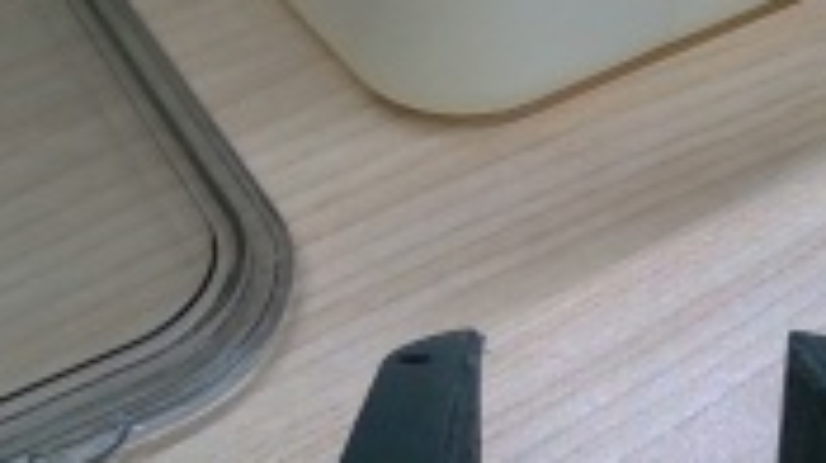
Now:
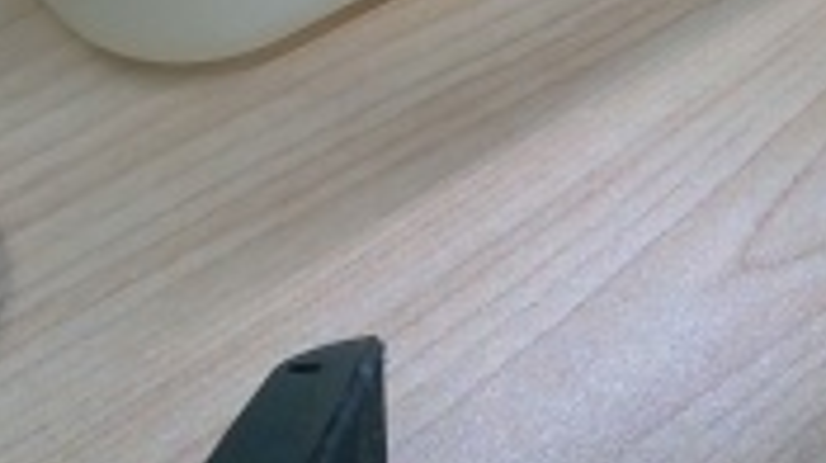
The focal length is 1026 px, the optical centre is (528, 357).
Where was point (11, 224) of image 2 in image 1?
[307, 235]
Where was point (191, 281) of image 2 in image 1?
[457, 298]
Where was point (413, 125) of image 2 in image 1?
[644, 184]
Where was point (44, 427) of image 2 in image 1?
[338, 405]
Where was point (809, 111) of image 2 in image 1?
out of view
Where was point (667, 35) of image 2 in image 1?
out of view
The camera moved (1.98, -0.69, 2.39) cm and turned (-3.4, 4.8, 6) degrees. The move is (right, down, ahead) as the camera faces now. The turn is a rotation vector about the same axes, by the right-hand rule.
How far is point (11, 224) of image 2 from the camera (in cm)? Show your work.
In image 1: (307, 235)
Lens distortion: small
Corrected for the turn = (307, 235) rotated by (3.4, -4.8, -6) degrees = (198, 199)
Disparity in x = 198 - 11 = 187 px
Pixels from centre = 198 - 528 = -330 px
Depth = (focal length * move right - pixels from centre * move ahead) / disparity = (1026 * 1.98 - (-330) * 2.39) / 187 = (2031.48 - (-788.7)) / 187 = 2820.18 / 187 = 15.1 cm
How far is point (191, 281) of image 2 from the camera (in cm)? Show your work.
In image 1: (457, 298)
Lens distortion: small
Corrected for the turn = (457, 298) rotated by (3.4, -4.8, -6) degrees = (360, 248)
Disparity in x = 360 - 191 = 169 px
Pixels from centre = 360 - 528 = -168 px
Depth = (focal length * move right - pixels from centre * move ahead) / disparity = (1026 * 1.98 - (-168) * 2.39) / 169 = (2031.48 - (-401.52)) / 169 = 2433 / 169 = 14.4 cm
